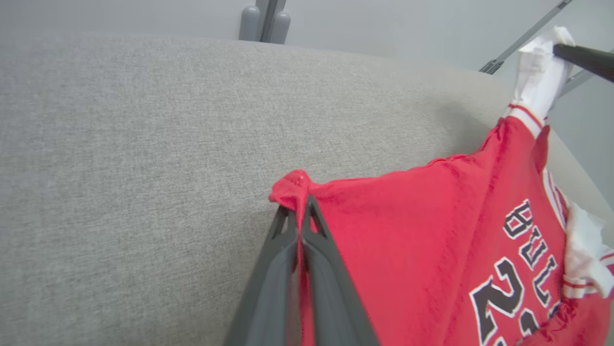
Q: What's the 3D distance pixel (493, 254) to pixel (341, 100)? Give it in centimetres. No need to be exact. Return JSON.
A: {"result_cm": 20}
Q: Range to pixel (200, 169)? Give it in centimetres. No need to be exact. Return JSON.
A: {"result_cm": 16}
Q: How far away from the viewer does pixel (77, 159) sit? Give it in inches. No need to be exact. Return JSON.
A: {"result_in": 5}
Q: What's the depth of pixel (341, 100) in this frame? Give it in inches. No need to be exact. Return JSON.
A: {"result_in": 10}
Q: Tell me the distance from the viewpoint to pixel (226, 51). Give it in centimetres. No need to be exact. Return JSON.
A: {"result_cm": 24}
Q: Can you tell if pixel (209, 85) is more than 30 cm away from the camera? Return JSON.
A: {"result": false}
